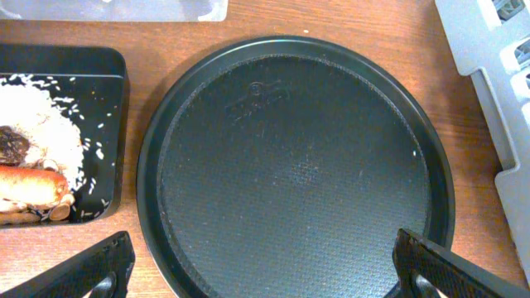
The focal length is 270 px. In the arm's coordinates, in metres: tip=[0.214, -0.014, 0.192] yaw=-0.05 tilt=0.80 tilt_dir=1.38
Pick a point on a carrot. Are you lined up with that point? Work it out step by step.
Carrot: at (30, 184)
Going straight down, the gripper lands at: (237, 243)
Error right in the picture ~ -0.197 m
Error up in the picture ~ 0.051 m
Picture right, in the arm's axes = (cos(yaw), sin(yaw)) = (cos(-0.05), sin(-0.05)) = (0.999, -0.050)
Picture up, in the arm's axes = (-sin(yaw), cos(yaw)) = (0.050, 0.999)
Move = error right * picture right + error up * picture up = -0.197 * (0.999, -0.050) + 0.051 * (0.050, 0.999) = (-0.194, 0.061) m
Goal = tip + move = (0.214, -0.014) + (-0.194, 0.061) = (0.020, 0.047) m
Length of the move = sqrt((-0.194)**2 + 0.061**2) = 0.203 m
Lined up (within 0.02 m)? 0.203 >= 0.02, so no
